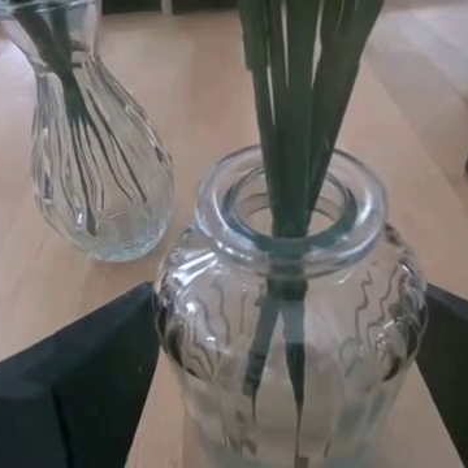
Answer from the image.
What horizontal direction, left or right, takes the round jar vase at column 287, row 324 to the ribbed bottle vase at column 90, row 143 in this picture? left
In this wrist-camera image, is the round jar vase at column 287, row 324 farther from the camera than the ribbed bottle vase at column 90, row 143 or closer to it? closer
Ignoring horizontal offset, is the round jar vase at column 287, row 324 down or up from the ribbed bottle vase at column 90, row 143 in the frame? down
